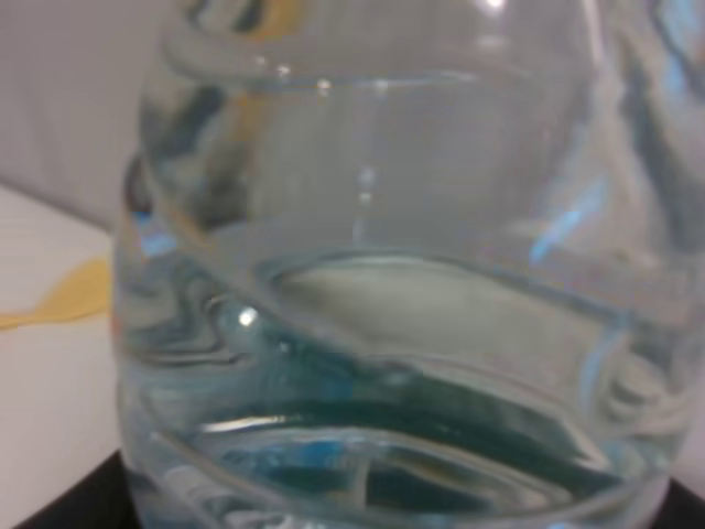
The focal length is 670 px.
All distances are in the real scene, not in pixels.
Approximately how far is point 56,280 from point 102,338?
71 millimetres

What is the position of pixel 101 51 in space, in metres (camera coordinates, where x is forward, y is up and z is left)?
(0.426, 0.134, 0.159)

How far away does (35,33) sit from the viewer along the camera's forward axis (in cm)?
44.4

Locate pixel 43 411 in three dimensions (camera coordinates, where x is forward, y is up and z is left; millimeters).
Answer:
(424, -92, 195)

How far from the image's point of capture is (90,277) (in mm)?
510

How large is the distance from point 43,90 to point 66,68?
0.125ft

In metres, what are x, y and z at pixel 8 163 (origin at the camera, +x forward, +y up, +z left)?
(0.556, 0.083, 0.284)

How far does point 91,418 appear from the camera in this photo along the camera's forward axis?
16.69 inches

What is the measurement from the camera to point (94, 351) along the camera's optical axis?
461 millimetres

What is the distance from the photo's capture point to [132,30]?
403mm

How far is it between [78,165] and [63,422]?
196 mm

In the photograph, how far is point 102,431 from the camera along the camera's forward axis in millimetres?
418

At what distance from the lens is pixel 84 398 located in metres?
0.434

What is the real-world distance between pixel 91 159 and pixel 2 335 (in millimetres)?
139

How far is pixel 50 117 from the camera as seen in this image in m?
0.491

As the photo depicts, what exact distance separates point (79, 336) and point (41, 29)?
20.5cm

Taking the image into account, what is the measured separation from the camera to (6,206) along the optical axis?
559 mm
